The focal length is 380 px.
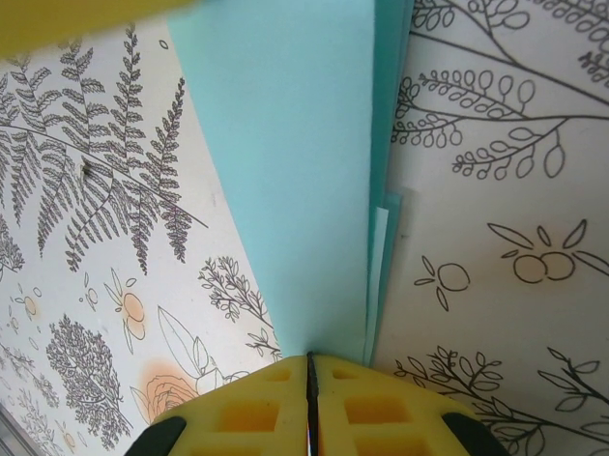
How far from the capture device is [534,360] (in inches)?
2.62

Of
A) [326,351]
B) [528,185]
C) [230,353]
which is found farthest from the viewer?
[230,353]

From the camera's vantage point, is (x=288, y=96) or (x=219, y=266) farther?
(x=219, y=266)

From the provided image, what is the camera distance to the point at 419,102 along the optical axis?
0.217ft

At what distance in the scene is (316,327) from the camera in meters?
0.087

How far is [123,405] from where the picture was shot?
5.90 inches

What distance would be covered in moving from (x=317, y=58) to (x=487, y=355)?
0.210 feet

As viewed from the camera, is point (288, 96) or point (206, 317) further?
point (206, 317)

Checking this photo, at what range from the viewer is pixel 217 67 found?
84 millimetres

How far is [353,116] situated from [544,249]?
0.040m

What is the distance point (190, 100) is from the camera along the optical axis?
0.306 ft

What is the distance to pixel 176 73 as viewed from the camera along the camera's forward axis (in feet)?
0.307

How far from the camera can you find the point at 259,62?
3.03 inches

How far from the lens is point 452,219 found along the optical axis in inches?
2.68

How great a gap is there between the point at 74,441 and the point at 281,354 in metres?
0.158

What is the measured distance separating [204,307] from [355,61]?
0.256ft

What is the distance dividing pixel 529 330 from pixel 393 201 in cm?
3.3

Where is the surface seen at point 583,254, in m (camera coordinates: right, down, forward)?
(0.044, 0.004, 0.059)

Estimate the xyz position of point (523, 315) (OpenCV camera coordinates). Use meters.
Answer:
(0.039, 0.015, 0.066)

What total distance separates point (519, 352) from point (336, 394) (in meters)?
0.034

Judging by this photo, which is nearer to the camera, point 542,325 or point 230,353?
point 542,325

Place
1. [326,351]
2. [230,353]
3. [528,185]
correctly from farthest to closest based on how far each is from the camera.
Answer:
[230,353]
[326,351]
[528,185]

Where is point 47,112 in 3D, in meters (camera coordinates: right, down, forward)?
(-0.087, -0.039, 0.127)
